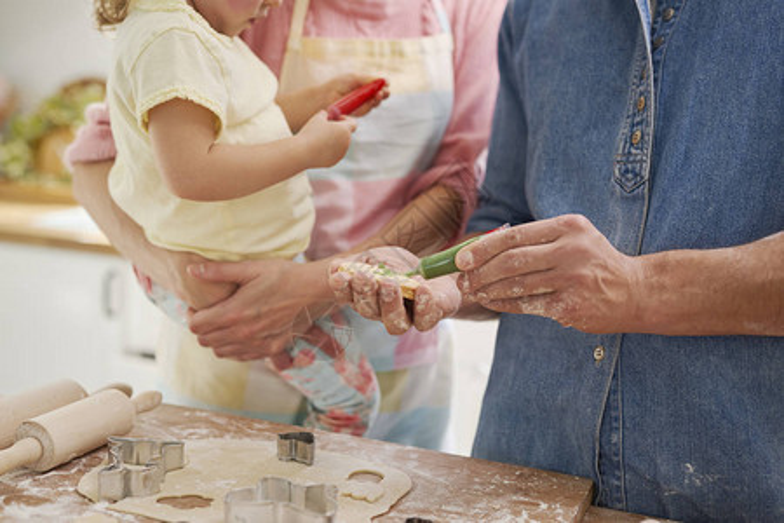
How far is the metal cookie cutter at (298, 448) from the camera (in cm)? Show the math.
Edge pixels: (276, 448), (315, 448)
Real span parallel to the image plane ≈ 4.8 cm
Apparent span = 315 - 276 = 39 px
Focal length ≈ 910 px
Distance = focal length * real span / apparent span = 910 * 4.8 / 39 = 112.0 cm
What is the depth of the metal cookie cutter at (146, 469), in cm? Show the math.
Edge pixels: (100, 468), (181, 468)
Real span parallel to the image plane ≈ 9.5 cm
Apparent span = 181 - 100 = 81 px
Distance = focal length * real span / apparent span = 910 * 9.5 / 81 = 106.7 cm
